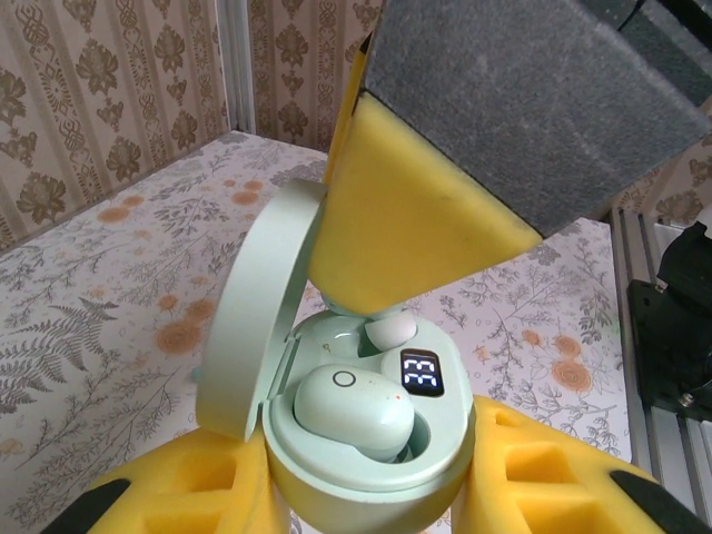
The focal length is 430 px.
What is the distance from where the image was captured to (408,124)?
0.062 meters

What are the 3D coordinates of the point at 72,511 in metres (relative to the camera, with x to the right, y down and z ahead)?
(-0.042, 0.035, 0.062)

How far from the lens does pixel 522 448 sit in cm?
7.4

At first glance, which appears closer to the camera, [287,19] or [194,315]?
[194,315]

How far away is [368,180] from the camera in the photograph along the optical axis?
0.066m

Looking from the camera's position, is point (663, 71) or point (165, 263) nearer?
point (663, 71)

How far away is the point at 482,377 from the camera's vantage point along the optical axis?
42.8 centimetres

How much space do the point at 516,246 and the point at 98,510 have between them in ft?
0.239

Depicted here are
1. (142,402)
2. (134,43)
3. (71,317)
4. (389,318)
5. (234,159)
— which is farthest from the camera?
(234,159)

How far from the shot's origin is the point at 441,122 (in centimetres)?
6.1

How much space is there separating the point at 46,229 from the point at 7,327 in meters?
0.200

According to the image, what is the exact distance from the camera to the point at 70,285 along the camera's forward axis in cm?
48.5

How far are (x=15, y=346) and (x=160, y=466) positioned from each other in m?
0.458

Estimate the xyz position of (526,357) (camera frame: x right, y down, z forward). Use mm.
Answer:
(175, 94, 452)

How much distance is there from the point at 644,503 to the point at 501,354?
41.0 centimetres

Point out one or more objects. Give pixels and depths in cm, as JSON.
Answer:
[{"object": "charging case", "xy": [334, 473], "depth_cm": 6.6}]

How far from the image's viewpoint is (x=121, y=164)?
0.685 meters

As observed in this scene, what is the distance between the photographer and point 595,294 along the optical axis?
54.2 centimetres
